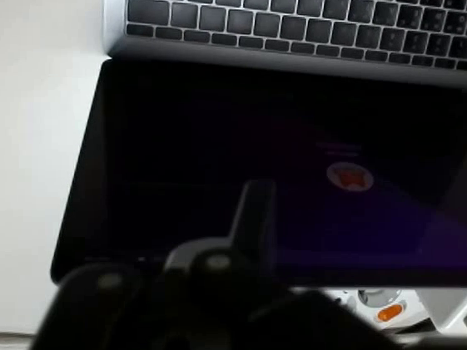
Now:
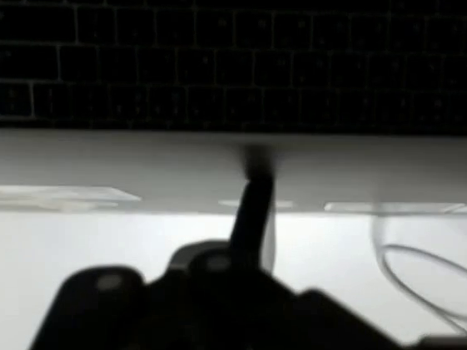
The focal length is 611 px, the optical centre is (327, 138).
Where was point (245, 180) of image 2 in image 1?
moved
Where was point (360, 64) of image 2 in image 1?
out of view
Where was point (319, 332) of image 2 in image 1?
on the gripper
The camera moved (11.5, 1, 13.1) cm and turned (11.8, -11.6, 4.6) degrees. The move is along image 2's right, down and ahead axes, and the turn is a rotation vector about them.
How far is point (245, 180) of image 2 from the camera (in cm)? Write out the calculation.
In image 1: it moved, so can't triangulate
Depth ≈ 15.9 cm
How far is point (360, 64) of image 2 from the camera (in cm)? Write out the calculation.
In image 1: out of view, so can't triangulate
Depth ≈ 30.6 cm
